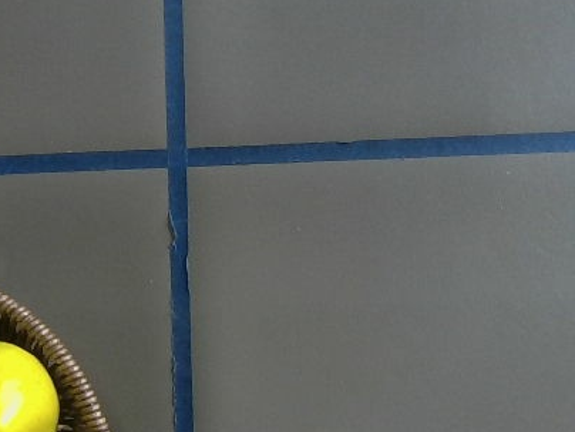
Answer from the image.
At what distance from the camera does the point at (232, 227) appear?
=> Approximately 34.7 centimetres.
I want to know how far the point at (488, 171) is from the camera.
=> Approximately 34.6 centimetres.
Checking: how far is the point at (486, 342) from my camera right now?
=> Approximately 34.3 centimetres.
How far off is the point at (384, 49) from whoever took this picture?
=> Approximately 34.9 centimetres.
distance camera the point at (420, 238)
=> Approximately 34.5 centimetres.
